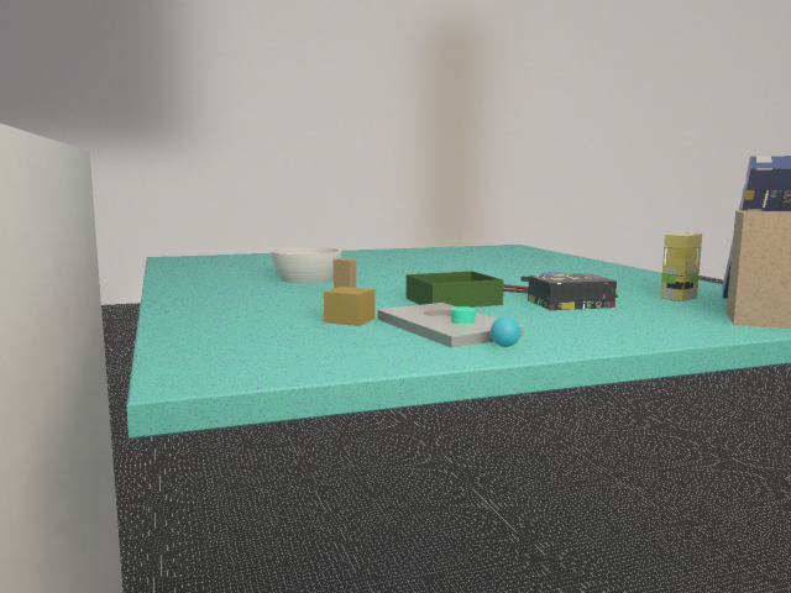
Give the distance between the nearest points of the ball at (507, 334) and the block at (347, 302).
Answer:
17 cm.
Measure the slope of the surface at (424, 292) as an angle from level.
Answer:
90 degrees.
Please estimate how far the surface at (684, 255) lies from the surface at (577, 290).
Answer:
18 cm.
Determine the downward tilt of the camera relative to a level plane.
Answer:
10 degrees.
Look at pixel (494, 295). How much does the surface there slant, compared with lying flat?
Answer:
90 degrees.
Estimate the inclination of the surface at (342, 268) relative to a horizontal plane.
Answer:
90 degrees.
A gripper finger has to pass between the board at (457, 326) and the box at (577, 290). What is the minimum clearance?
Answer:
13 cm.
